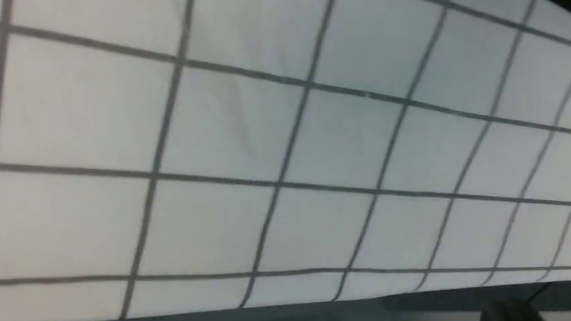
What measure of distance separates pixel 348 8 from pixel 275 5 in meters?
0.028

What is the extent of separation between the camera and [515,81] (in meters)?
0.269

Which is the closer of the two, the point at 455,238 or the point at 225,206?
the point at 225,206

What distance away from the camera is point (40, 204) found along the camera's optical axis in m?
0.194

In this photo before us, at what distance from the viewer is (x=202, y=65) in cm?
20.0

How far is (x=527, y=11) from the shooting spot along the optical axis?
0.254 meters

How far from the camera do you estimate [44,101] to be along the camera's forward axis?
18.3cm

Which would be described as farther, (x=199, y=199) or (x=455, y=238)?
(x=455, y=238)

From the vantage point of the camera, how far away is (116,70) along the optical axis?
18.9 centimetres

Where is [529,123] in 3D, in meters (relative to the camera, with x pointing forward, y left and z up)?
(0.285, -0.115, 0.018)

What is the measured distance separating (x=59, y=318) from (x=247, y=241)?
0.072m

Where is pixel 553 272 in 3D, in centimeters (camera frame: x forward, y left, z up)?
(34.9, -15.7, -6.5)

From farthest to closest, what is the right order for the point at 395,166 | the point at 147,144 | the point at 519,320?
the point at 395,166 → the point at 147,144 → the point at 519,320

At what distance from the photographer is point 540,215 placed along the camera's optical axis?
32.0 centimetres

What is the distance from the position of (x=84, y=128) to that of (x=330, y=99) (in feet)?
0.287

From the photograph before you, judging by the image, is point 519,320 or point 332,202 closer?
point 519,320

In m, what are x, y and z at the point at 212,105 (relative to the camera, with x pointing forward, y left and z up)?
(0.208, 0.024, 0.019)

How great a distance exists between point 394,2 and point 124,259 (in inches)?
5.24

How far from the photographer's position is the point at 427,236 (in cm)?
28.6

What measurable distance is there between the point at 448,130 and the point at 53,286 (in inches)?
6.59

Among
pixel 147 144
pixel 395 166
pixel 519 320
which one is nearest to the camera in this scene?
pixel 519 320

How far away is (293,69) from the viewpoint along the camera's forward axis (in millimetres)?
216

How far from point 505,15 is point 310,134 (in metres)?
0.096
